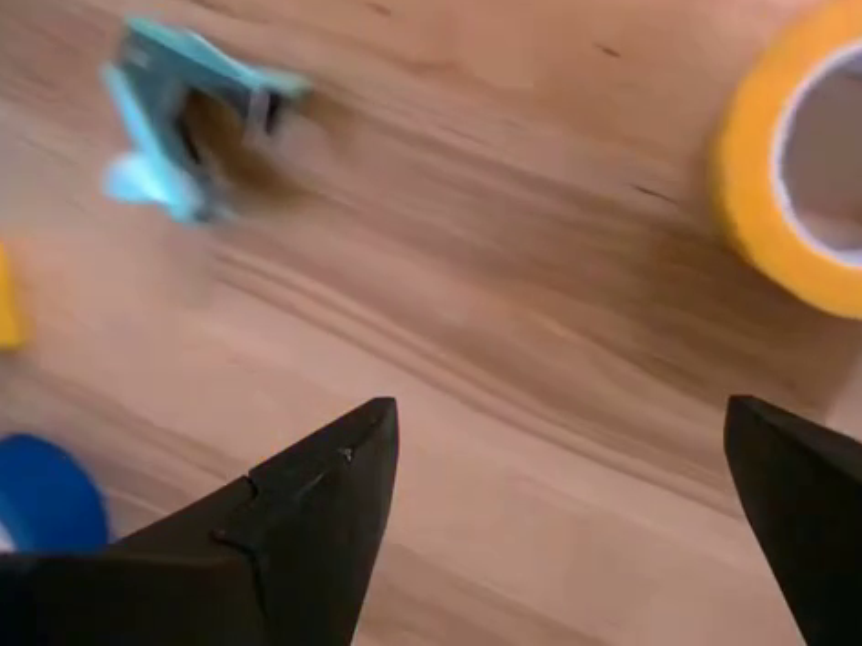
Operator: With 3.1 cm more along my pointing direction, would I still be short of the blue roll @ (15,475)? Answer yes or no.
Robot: yes
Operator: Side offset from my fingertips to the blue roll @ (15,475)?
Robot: Should be 17.0 cm left.
